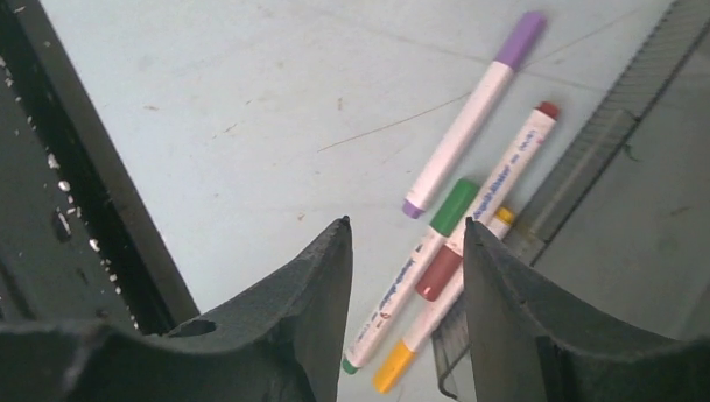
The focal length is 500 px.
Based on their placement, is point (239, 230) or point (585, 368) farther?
point (239, 230)

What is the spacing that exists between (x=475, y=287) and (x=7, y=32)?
0.874 ft

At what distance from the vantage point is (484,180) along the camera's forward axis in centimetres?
26.6

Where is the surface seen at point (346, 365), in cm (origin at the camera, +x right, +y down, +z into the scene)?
(-0.4, 8.9, 28.1)

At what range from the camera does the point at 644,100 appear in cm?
21.0

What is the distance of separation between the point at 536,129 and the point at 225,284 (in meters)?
0.18

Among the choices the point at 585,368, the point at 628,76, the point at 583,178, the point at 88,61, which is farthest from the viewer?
the point at 88,61

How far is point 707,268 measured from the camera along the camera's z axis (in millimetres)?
272

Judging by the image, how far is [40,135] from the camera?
0.875ft

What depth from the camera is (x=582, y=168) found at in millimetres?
215

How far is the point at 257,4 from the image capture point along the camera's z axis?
0.25 meters

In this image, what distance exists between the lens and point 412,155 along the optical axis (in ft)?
0.87

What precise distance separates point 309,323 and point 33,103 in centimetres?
24.7

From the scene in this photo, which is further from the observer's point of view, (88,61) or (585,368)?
(88,61)

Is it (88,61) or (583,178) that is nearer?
(583,178)

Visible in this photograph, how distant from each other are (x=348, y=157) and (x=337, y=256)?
6.04 inches

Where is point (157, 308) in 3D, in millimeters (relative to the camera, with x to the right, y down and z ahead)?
(-105, 57, 287)

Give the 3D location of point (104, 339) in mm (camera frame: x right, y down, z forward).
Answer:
(-17, 9, 37)

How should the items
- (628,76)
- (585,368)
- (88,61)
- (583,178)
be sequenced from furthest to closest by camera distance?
1. (88,61)
2. (628,76)
3. (583,178)
4. (585,368)

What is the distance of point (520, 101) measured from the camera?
258mm

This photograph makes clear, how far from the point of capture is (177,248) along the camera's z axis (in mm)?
278

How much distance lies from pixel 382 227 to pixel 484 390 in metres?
0.17

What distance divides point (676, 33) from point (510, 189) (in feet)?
0.36
